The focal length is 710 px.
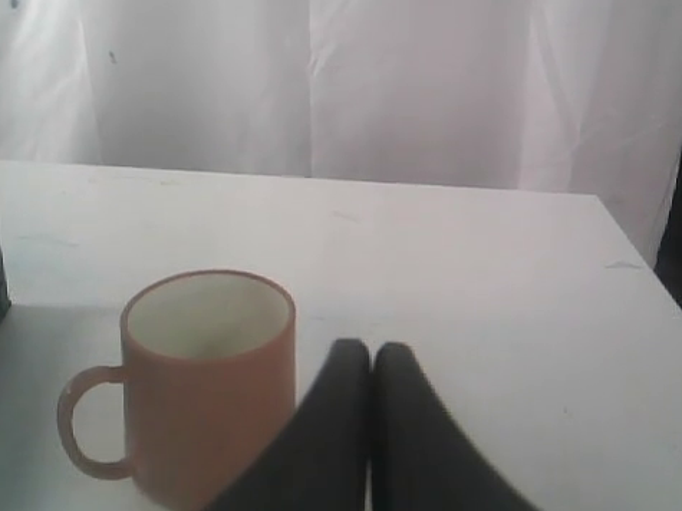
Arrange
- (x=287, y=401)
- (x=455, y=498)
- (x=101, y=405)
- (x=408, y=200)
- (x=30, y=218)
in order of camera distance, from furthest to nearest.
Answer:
(x=408, y=200) > (x=30, y=218) > (x=101, y=405) > (x=287, y=401) > (x=455, y=498)

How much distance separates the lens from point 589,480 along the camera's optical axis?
384mm

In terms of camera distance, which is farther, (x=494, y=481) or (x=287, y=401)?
(x=287, y=401)

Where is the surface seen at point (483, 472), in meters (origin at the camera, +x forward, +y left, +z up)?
(0.081, -0.016, -0.024)

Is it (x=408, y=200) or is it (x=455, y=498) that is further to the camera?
(x=408, y=200)

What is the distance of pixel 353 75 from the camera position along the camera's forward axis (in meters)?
0.778

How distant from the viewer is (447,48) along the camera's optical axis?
0.762 meters

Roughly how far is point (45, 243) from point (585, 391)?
0.431 metres

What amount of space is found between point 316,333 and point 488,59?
0.426m

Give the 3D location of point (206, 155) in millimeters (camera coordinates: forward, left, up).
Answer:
(834, 158, 118)

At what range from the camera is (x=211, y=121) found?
81.3 centimetres

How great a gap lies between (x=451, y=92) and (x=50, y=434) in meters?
0.553

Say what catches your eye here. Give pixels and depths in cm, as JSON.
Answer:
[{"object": "pink mug", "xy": [203, 381], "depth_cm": 31.6}, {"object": "white curtain", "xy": [346, 35], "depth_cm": 75.8}]

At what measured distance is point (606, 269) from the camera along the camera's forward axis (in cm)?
59.8

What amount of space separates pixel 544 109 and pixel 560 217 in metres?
0.170

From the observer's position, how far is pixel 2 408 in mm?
416

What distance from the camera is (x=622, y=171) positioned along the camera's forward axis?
831mm

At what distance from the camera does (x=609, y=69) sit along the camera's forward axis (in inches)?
30.46
